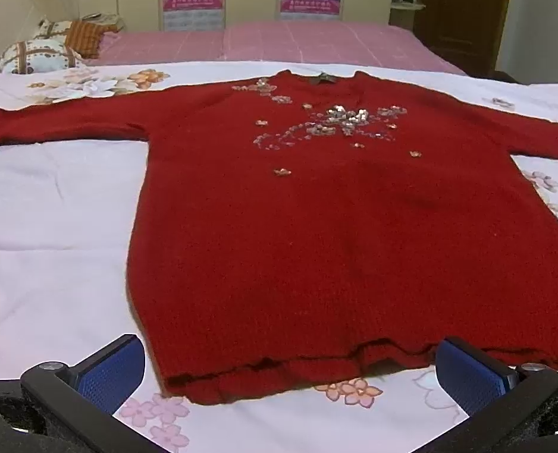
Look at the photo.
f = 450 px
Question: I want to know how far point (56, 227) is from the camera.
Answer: It's roughly 37.5 centimeters from the lens.

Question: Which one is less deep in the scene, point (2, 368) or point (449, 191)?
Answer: Point (2, 368) is closest.

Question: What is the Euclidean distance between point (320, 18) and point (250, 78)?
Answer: Straight line: 227.5 centimeters.

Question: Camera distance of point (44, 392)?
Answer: Depth: 8.2 centimeters.

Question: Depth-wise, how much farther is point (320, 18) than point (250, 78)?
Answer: By about 196.7 centimeters.

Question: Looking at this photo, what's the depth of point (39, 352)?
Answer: Looks like 26.8 centimeters.

